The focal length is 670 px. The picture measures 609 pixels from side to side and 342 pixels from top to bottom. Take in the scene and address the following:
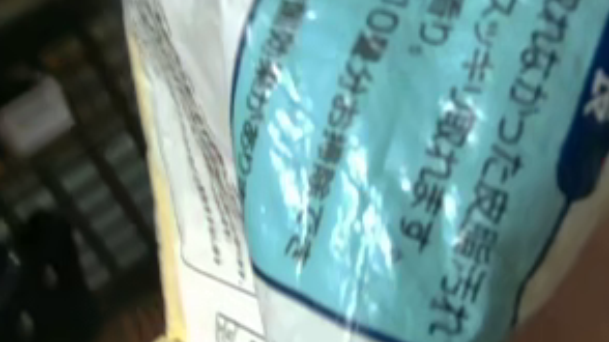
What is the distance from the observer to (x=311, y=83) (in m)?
0.07

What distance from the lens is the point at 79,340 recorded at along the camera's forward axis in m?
0.33

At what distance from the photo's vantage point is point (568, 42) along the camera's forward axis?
6.5 centimetres

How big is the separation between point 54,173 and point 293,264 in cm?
45.5

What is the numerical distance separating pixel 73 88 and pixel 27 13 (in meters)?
0.07

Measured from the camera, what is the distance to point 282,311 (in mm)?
72

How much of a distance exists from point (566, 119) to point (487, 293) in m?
0.02

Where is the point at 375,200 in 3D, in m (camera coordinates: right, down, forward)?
(0.007, 0.003, 0.068)

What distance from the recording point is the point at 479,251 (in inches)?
2.53

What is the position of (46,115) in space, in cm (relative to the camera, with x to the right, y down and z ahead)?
(-12.7, -2.8, 33.5)

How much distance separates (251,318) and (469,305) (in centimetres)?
5.8

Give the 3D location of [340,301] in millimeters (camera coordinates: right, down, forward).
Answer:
(4, 13, 68)

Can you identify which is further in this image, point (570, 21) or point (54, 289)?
point (54, 289)

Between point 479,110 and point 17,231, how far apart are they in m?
0.26

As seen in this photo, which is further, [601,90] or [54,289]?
[54,289]

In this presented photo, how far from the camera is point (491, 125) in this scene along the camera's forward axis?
0.07 metres

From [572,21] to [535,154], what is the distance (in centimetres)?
1.4

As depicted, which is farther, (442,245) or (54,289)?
(54,289)

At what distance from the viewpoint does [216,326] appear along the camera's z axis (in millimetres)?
121

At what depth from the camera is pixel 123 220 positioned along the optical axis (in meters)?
0.54

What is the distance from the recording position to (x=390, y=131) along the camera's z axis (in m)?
0.07
